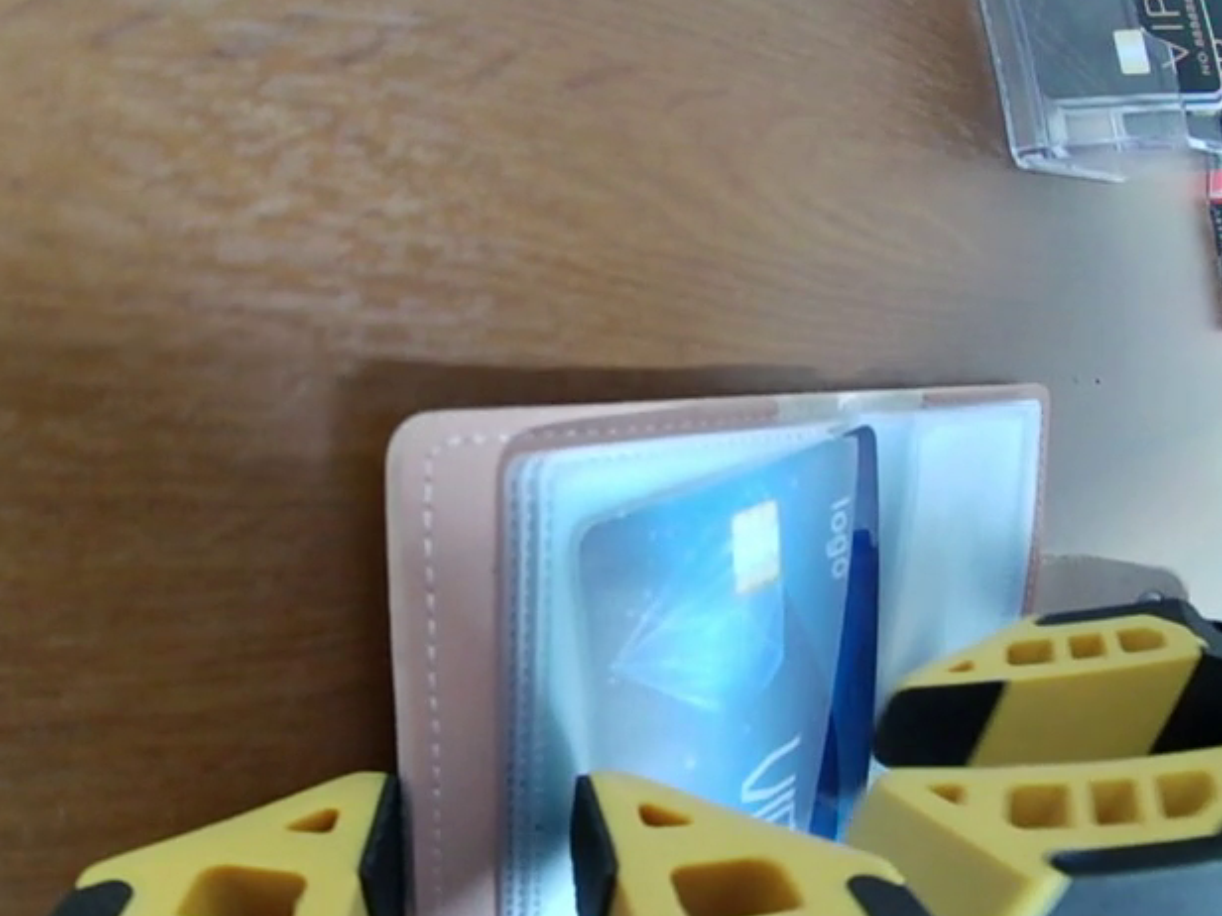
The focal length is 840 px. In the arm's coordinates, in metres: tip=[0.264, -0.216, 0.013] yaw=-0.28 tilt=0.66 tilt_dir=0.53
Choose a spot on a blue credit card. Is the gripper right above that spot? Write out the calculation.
Blue credit card: pixel (713, 629)
Where the gripper would land: (523, 791)
Gap right in the picture ≈ 0.026 m
Gap up in the picture ≈ 0.017 m
Picture right, in the arm's axes = (cos(yaw), sin(yaw)) = (cos(-0.28), sin(-0.28)) = (0.961, -0.276)
Picture up, in the arm's axes = (-sin(yaw), cos(yaw)) = (0.276, 0.961)
Move = gap right × picture right + gap up × picture up = 0.026 × (0.961, -0.276) + 0.017 × (0.276, 0.961) = (0.030, 0.009) m
New position = tip + move = (0.264, -0.216) + (0.030, 0.009) = (0.294, -0.207) m
Length of the move = √(0.030² + 0.009²) = 0.031 m
Lined up (within 0.02 m)? 0.031 ≥ 0.02, so no
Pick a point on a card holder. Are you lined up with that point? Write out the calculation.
Card holder: pixel (957, 480)
Where the gripper would land: (523, 791)
Gap right in the picture ≈ 0.094 m
Gap up in the picture ≈ 0.029 m
Picture right, in the arm's axes = (cos(yaw), sin(yaw)) = (cos(-0.28), sin(-0.28)) = (0.961, -0.276)
Picture up, in the arm's axes = (-sin(yaw), cos(yaw)) = (0.276, 0.961)
Move = gap right × picture right + gap up × picture up = 0.094 × (0.961, -0.276) + 0.029 × (0.276, 0.961) = (0.098, 0.002) m
New position = tip + move = (0.264, -0.216) + (0.098, 0.002) = (0.362, -0.214) m
Length of the move = √(0.098² + 0.002²) = 0.098 m
Lined up (within 0.02 m)? 0.098 ≥ 0.02, so no
